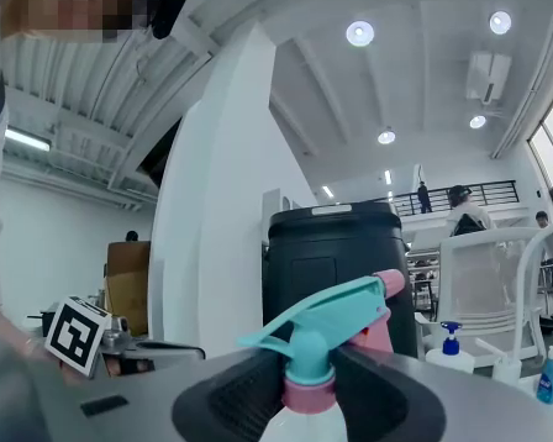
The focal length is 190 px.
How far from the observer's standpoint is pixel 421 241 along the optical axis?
4520 mm

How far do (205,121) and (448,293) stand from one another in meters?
1.061

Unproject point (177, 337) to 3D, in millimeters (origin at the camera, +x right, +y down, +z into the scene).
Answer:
(-285, 302, 429)

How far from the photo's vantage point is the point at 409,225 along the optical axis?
4.827 m

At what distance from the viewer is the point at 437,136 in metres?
4.305

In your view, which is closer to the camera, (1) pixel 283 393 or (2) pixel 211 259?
(1) pixel 283 393

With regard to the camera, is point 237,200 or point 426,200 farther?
point 426,200

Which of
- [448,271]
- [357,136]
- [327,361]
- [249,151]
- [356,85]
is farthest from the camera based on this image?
[357,136]

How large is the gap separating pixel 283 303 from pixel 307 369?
1.833 ft

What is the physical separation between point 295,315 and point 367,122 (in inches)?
253.09

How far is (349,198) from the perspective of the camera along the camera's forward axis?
618.0cm

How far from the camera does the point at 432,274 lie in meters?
3.708

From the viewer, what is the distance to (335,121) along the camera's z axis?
541.3 cm

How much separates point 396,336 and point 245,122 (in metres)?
0.926

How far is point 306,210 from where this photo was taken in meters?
0.606

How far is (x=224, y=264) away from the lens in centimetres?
49.8

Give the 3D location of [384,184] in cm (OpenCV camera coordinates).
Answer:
(344.6, -130.3, 549.0)

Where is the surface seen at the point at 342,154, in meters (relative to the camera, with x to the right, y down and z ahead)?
(2.129, -2.270, 5.964)

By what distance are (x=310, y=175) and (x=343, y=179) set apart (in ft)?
3.922

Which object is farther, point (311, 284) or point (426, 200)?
point (426, 200)

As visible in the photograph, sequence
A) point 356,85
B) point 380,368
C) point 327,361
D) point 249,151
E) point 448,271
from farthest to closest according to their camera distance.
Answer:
point 356,85, point 249,151, point 448,271, point 327,361, point 380,368

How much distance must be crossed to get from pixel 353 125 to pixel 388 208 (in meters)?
5.895

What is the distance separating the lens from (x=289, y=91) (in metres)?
4.676
